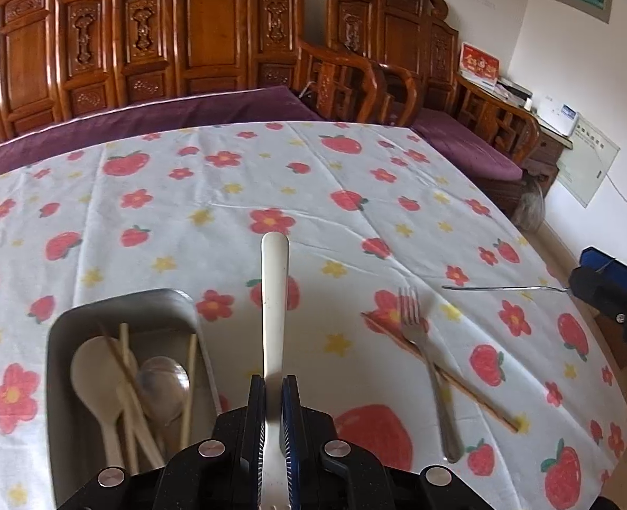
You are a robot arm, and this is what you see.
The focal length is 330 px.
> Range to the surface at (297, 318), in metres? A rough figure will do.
About 0.30 m.
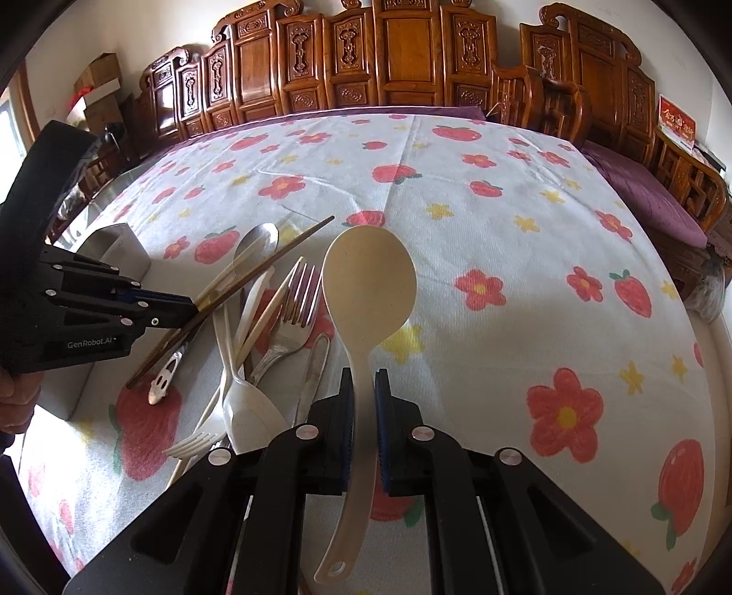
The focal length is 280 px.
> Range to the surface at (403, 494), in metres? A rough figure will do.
About 0.06 m.
